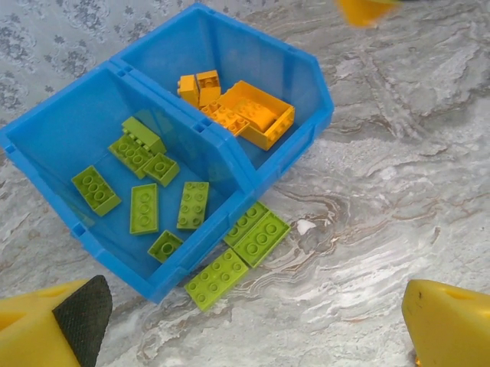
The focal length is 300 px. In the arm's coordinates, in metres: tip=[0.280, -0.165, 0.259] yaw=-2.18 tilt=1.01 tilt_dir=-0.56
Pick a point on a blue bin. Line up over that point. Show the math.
Blue bin: pixel (69, 126)
Where the gripper would land: (271, 349)
Error right in the image ≈ -0.237 m
Error up in the image ≈ 0.233 m
Image right, in the arm's axes = (cos(yaw), sin(yaw)) = (cos(-2.18), sin(-2.18)) = (-0.572, -0.820)
Image up, in the arm's axes = (-sin(yaw), cos(yaw)) = (0.820, -0.572)
Move = error right · image right + error up · image up = -0.237 · (-0.572, -0.820) + 0.233 · (0.820, -0.572) = (0.327, 0.061) m
Goal = tip + move = (0.280, -0.165) + (0.327, 0.061) = (0.607, -0.104) m
Distance to move = √(0.327² + 0.061²) = 0.333 m
Lined up before moving (within 0.02 m)? 0.333 ≥ 0.02, so no
